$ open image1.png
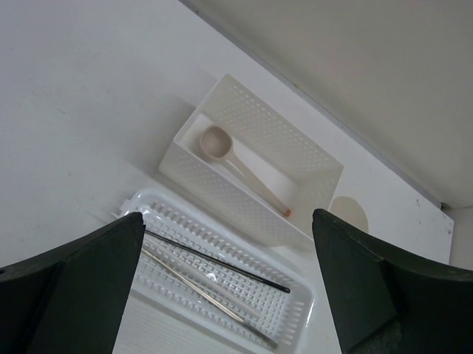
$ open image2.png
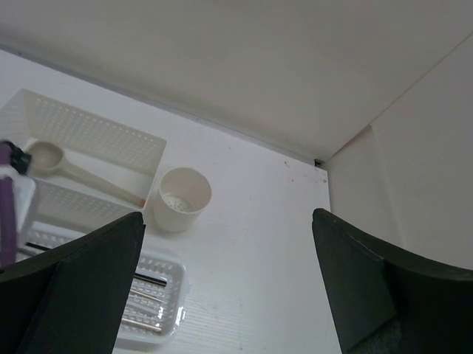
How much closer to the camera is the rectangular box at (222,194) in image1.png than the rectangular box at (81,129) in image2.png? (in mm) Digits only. 70
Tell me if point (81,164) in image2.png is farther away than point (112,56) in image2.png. no
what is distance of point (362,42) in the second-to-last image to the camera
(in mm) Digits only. 429
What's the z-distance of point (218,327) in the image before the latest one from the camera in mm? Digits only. 360
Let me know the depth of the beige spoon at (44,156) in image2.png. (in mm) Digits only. 418
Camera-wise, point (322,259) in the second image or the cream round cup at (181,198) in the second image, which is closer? point (322,259) in the second image
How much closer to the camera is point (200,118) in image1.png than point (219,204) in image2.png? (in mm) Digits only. 89
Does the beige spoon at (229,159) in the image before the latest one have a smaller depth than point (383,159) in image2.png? yes
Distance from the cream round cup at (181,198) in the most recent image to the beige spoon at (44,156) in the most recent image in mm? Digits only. 207
